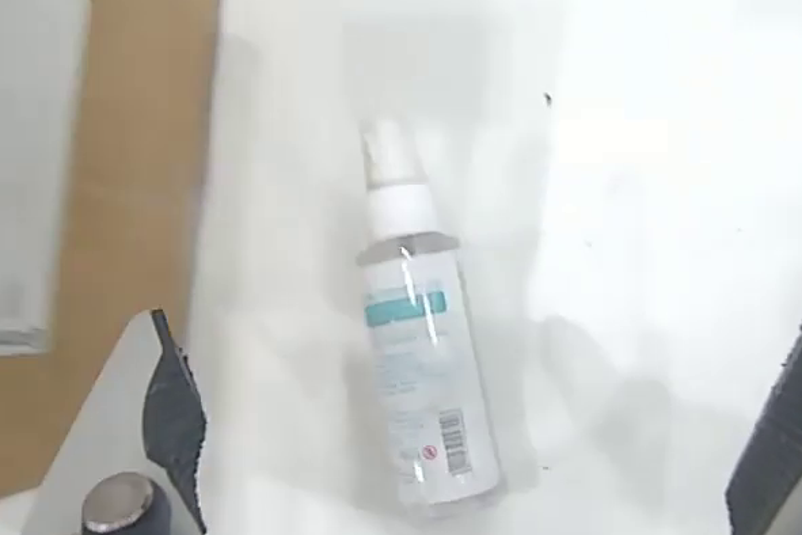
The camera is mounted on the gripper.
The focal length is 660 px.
<question>Could you tell me the width of the white-capped spray bottle? No need to be exact.</question>
<answer>I'd say 36 mm.</answer>
<question>What is the distance between the camera and the white-capped spray bottle? No need to be exact.</question>
<answer>Approximately 236 mm.</answer>
<question>how long the white-capped spray bottle in real life
No need to be exact.</question>
<answer>I'd say 151 mm.</answer>
